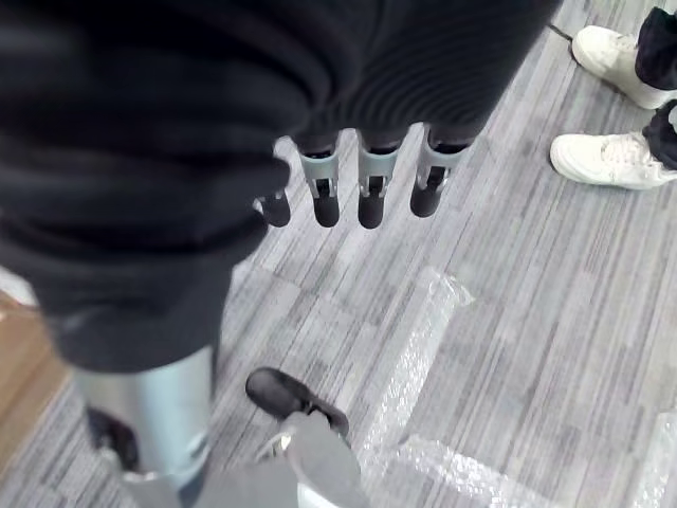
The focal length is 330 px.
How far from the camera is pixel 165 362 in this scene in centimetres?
7.5

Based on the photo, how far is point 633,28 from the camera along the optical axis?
0.733 meters

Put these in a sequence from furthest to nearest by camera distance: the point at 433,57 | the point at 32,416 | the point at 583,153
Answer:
the point at 583,153 → the point at 32,416 → the point at 433,57

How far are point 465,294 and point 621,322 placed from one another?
0.302 meters

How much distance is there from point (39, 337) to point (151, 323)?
576 mm

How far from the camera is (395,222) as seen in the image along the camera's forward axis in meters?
0.648

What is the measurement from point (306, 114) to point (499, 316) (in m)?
0.659

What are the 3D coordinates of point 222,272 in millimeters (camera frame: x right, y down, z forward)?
(-22, 0, 73)

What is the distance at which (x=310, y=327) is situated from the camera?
61.2 cm

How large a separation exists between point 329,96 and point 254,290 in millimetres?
564

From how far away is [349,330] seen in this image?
0.614m

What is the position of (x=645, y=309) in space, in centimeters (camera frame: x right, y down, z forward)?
(62.4, 7.0, 63.5)

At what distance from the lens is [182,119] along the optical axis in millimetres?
51

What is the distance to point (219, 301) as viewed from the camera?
0.257 feet

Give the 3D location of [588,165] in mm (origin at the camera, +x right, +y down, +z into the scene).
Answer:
(537, -215, 666)

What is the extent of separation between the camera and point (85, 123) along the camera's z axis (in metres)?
0.046

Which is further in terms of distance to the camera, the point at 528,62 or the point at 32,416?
the point at 528,62

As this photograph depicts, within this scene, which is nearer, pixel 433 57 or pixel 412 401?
pixel 433 57

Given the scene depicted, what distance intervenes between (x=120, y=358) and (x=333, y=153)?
0.105 m

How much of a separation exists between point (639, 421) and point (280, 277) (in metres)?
0.712

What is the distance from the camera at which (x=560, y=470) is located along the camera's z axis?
59.0 centimetres

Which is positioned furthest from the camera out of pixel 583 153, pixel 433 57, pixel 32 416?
pixel 583 153

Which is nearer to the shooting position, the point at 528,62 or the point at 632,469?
the point at 632,469
